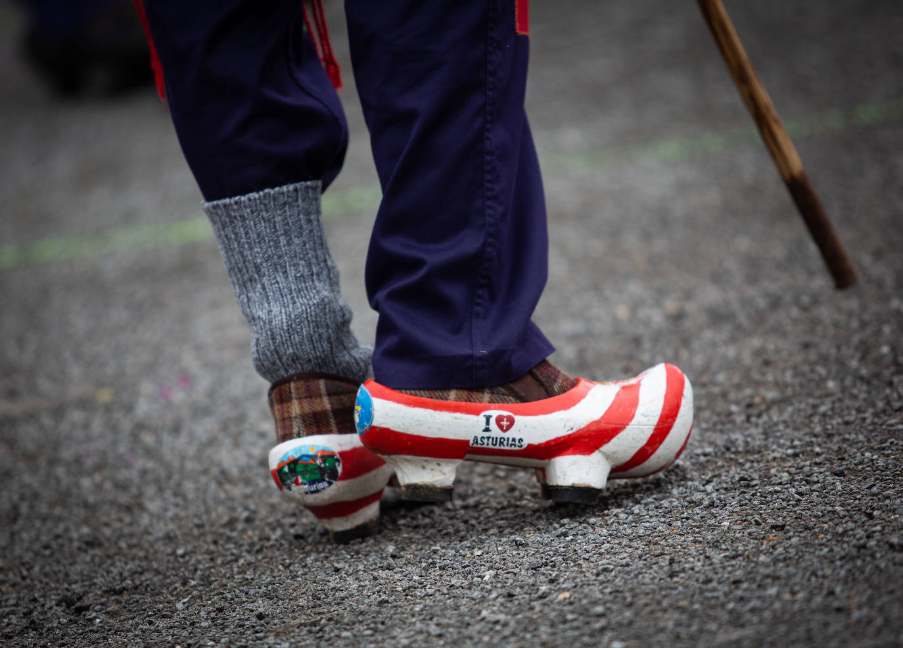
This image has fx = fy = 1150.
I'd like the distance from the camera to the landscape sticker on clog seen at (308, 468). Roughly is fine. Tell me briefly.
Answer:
About 1.05 m from the camera.
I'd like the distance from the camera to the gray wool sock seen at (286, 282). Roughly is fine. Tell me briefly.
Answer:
About 1.06 m from the camera.
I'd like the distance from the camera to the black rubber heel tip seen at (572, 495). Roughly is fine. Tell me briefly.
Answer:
About 1.05 m from the camera.
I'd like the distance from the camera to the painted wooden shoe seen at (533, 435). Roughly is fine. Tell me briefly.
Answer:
About 1.03 m from the camera.
